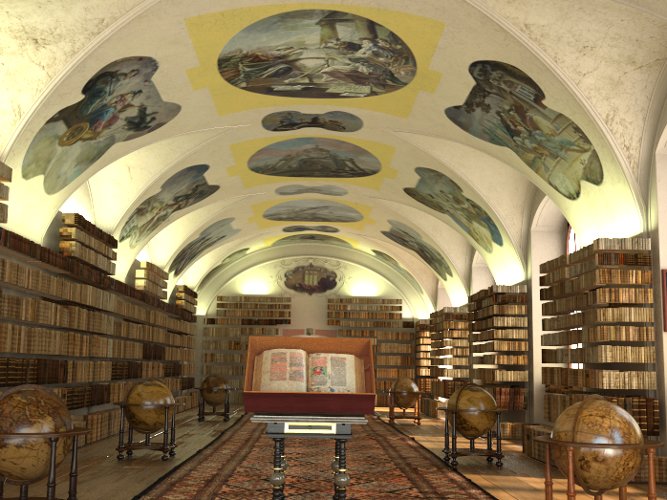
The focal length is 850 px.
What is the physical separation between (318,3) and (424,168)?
922 cm

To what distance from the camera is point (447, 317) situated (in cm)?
2940

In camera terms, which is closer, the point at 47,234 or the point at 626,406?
the point at 626,406

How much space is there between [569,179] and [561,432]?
879 centimetres

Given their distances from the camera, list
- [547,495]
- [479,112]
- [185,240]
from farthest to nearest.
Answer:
[185,240] > [479,112] > [547,495]

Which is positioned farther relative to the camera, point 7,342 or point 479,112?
point 479,112

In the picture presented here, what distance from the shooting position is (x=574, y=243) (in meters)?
20.9

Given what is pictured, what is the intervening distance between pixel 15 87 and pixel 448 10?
7.02 m

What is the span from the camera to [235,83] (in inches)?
673

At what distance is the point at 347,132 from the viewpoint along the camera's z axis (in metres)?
21.0

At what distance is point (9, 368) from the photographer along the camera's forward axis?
543 inches

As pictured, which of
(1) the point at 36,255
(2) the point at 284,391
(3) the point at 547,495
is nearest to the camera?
(2) the point at 284,391

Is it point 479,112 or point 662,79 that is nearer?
point 662,79

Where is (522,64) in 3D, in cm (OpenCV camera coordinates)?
(309, -304, 1402)

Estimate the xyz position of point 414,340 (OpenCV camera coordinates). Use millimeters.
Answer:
(3706, 4176, 39135)

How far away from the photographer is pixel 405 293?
130 ft

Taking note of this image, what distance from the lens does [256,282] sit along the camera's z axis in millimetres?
39370

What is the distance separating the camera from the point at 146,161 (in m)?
20.8

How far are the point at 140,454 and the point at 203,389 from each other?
9.82 m

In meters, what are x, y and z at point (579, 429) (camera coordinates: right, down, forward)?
(2.43, 1.78, 8.47)

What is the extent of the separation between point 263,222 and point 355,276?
7858 millimetres

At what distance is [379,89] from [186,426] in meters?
11.0

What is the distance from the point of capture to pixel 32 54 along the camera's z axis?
1316 centimetres
